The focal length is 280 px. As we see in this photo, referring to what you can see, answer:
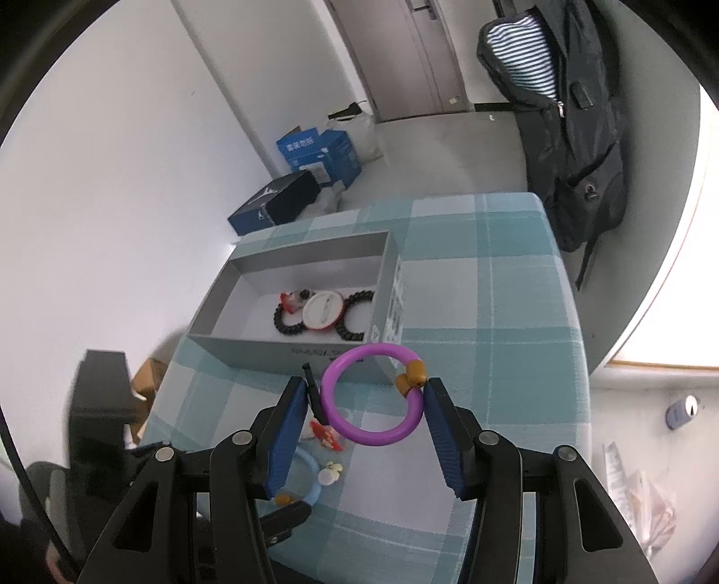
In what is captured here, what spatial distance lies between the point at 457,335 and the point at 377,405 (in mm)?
79

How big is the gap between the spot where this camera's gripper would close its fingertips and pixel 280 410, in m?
0.050

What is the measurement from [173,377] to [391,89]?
8.340 ft

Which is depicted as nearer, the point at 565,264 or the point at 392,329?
the point at 392,329

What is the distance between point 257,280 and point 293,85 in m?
1.688

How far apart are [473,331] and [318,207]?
3.394 ft

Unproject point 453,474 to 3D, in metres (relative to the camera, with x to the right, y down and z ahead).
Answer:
(0.026, 0.049, 0.070)

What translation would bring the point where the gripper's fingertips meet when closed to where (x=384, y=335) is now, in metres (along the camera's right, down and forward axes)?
(0.010, -0.021, 0.049)

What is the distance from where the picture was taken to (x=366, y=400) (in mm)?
197

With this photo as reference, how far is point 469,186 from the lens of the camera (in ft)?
3.478

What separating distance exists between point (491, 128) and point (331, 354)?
6.485ft

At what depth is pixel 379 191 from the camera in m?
1.250

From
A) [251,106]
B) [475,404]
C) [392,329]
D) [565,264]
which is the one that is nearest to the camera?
[475,404]

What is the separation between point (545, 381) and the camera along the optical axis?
154mm

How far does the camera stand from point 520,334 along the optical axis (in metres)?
0.181

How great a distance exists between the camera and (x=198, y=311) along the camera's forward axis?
232 mm

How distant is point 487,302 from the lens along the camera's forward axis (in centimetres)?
20.8

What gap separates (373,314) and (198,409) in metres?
0.225

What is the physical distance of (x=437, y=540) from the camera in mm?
120

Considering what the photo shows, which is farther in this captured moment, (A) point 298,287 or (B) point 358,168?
(B) point 358,168

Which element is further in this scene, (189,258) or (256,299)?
(189,258)

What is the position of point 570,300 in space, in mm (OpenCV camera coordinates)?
(163, -9, 178)

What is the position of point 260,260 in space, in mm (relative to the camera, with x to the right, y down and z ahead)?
(-107, -51, 260)

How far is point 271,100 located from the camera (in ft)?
3.715

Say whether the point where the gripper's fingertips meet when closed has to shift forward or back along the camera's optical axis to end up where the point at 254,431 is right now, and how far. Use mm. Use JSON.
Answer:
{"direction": "back", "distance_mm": 49}

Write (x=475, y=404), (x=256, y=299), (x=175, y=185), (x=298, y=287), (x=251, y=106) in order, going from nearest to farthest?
(x=475, y=404) < (x=298, y=287) < (x=256, y=299) < (x=175, y=185) < (x=251, y=106)

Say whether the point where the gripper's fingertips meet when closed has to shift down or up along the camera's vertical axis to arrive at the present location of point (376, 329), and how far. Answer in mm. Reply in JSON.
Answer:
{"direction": "up", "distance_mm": 25}
